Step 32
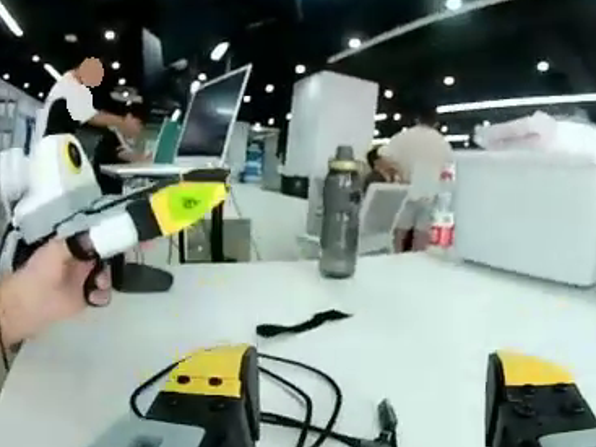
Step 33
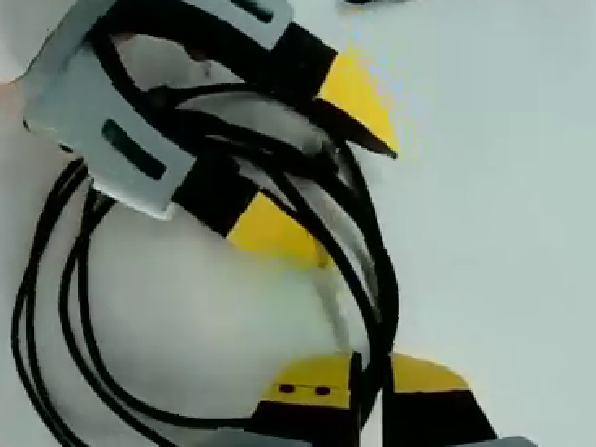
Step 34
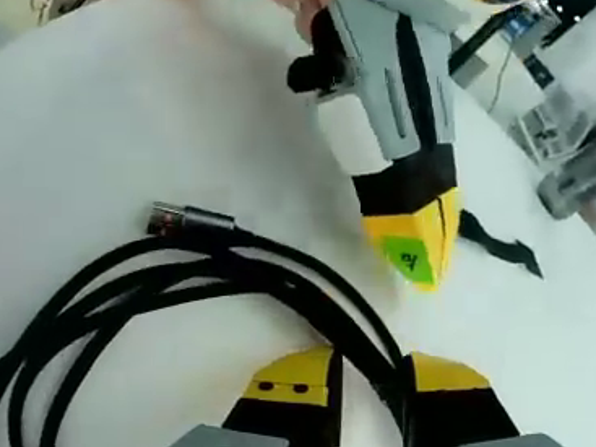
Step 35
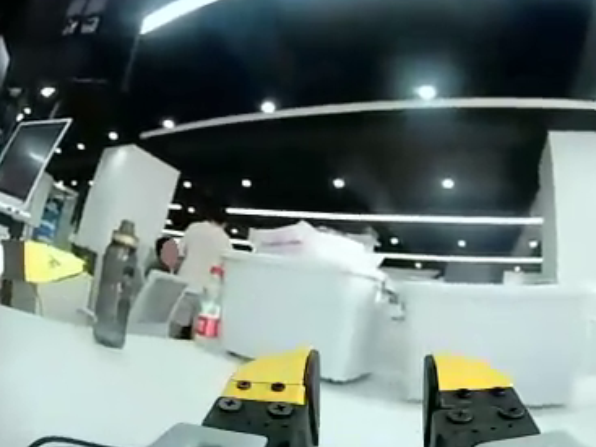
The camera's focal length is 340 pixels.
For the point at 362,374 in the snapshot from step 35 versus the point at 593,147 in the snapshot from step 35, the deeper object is the point at 593,147 in the snapshot from step 35.
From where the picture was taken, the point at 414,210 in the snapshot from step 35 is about 504.8 cm away.
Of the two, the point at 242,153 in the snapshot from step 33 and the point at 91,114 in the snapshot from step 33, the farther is the point at 242,153 in the snapshot from step 33.
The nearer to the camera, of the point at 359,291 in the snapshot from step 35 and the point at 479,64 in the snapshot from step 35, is the point at 359,291 in the snapshot from step 35.
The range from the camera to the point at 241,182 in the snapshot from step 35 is 563.1 cm.
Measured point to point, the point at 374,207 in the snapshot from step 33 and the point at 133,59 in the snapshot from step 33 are 15.6 cm apart.
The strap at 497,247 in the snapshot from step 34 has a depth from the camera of 23.6 cm.
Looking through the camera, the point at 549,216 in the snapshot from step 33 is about 15.3 cm away.
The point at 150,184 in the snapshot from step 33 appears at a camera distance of 10.1 cm.
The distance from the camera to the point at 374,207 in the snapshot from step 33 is 14.9 cm.
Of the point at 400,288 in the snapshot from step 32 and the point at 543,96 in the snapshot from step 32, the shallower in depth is the point at 400,288 in the snapshot from step 32.
